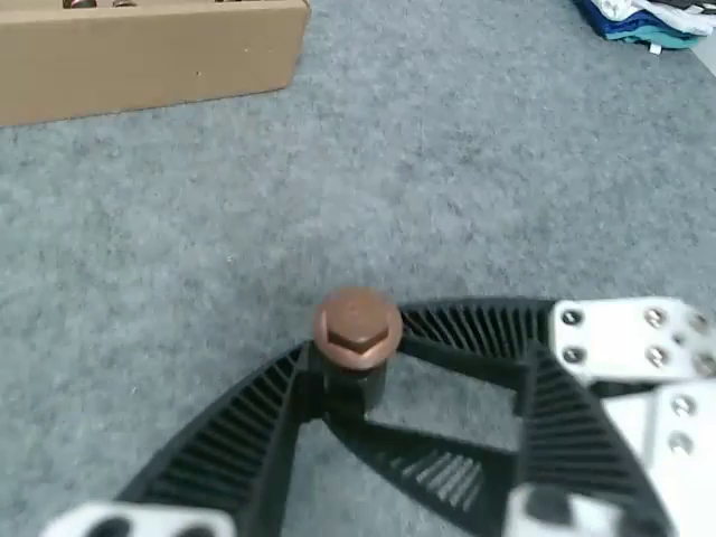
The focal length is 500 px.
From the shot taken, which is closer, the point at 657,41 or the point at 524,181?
the point at 524,181

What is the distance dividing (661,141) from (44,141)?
20.12 inches

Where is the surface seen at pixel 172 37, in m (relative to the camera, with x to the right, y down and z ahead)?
(-0.103, -0.129, 0.285)

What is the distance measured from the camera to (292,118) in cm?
35.5

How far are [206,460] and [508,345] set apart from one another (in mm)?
89

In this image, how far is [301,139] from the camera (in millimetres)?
348

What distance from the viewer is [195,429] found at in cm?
9.0

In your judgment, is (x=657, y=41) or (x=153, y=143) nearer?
(x=153, y=143)

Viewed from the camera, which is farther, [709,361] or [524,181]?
[524,181]

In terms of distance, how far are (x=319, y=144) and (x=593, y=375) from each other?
0.266 m

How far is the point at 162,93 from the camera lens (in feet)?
1.035

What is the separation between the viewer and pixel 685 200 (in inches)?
17.68

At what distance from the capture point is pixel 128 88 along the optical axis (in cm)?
30.1

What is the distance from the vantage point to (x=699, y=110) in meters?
0.540

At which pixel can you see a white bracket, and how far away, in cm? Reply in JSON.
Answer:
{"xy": [627, 337], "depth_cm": 12.4}

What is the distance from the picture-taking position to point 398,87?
1.335 feet

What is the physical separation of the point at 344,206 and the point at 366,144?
6.1 cm

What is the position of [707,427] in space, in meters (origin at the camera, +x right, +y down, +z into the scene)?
(0.075, 0.034, 0.108)
